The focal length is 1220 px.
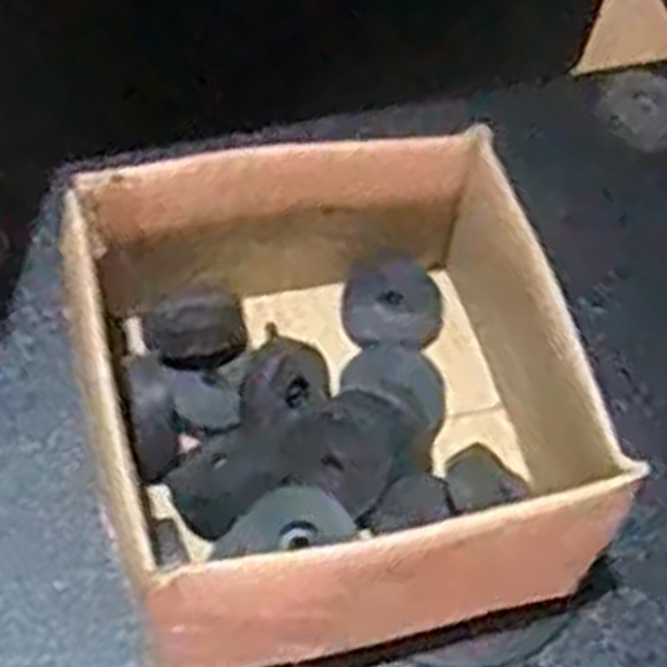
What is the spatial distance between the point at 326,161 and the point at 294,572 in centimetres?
15.2

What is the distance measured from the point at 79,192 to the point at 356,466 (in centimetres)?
13.4

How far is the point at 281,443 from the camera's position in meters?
0.428

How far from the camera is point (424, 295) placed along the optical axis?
47.6 centimetres

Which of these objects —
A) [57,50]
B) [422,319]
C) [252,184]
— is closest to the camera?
[252,184]

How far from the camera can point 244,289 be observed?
0.477 m

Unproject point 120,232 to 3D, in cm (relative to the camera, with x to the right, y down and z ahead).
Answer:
(-7.5, -3.5, 42.1)

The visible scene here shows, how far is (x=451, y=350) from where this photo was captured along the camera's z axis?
0.483 meters

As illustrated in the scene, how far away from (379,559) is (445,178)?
0.154 m

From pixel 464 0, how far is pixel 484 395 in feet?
1.204

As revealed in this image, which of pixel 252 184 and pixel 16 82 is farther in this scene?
pixel 16 82

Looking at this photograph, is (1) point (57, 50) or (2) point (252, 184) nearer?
(2) point (252, 184)

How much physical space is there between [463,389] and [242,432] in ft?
0.299

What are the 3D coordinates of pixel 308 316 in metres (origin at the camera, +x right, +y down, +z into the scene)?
(-0.010, -0.007, 0.494)

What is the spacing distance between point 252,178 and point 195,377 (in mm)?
77

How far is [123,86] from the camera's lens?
727mm

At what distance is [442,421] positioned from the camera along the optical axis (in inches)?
18.16

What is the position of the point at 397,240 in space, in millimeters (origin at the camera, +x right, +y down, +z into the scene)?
(24, -36, 478)

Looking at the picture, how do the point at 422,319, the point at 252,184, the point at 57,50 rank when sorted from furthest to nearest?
the point at 57,50, the point at 422,319, the point at 252,184

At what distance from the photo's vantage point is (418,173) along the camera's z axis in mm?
443

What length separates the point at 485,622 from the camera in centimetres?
43.5

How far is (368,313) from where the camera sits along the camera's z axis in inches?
18.65
